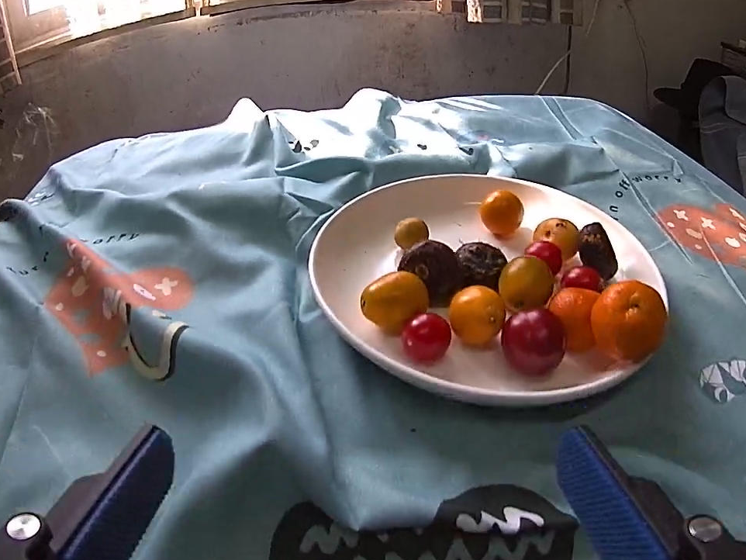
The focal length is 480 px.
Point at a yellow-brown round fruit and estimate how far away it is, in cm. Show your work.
Pixel: (391, 299)
Endpoints: (369, 320), (419, 279)
Apparent span = √((419 - 369)² + (320 - 279)²) = 65 px
Real span ≈ 3.9 cm
Depth = focal length × real span / apparent span = 480 × 3.9 / 65 = 28.8 cm
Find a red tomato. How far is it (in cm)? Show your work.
Pixel: (425, 337)
Endpoints: (402, 338), (450, 338)
Apparent span = 450 - 402 = 48 px
Real span ≈ 2.9 cm
Depth = focal length × real span / apparent span = 480 × 2.9 / 48 = 29.0 cm
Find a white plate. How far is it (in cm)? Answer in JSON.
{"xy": [352, 250], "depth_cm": 36.2}
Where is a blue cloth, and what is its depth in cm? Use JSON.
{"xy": [309, 484], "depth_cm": 20.7}
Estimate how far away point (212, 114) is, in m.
1.039
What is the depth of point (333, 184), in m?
0.421
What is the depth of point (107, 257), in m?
0.350
